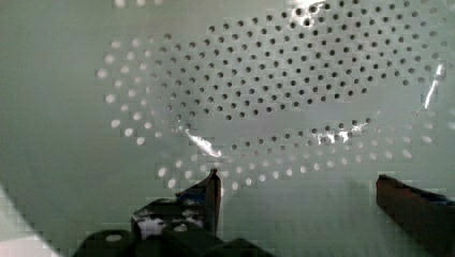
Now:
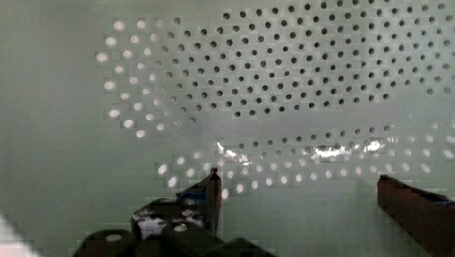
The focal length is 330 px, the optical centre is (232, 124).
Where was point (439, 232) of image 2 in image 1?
on the gripper
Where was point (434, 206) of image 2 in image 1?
on the gripper
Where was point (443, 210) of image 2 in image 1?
on the gripper
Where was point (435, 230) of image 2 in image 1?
on the gripper
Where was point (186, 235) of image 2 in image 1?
on the gripper
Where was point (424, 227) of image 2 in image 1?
on the gripper
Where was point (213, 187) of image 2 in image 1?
on the gripper
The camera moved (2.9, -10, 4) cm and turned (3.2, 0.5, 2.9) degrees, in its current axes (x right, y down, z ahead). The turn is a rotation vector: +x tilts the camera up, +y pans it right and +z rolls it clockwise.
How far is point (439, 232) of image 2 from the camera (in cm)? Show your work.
Match in image 1: it moves with the camera, so can't triangulate
Estimated depth: about 12.2 cm
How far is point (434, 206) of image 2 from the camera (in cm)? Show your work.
Match in image 1: it moves with the camera, so can't triangulate
Estimated depth: about 12.6 cm
